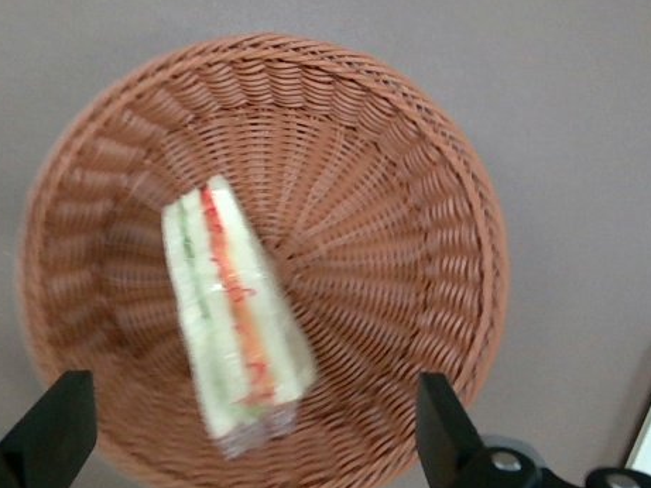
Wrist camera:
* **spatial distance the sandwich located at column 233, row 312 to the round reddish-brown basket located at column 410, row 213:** 143 mm
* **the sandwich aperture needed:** 58 mm
